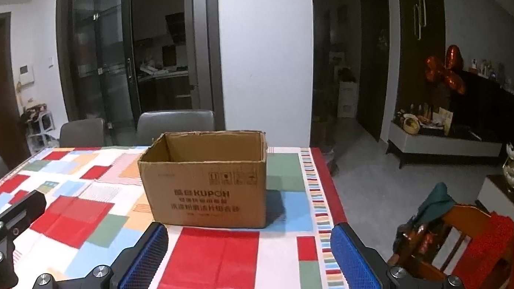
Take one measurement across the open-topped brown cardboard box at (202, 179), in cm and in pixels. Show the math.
True size ~ 20.8 cm
Opposite edges: (202, 131), (202, 227)
Size in the image = 227 - 131 = 96 px
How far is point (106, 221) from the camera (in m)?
0.449
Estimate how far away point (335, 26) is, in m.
3.008
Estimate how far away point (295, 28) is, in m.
1.230
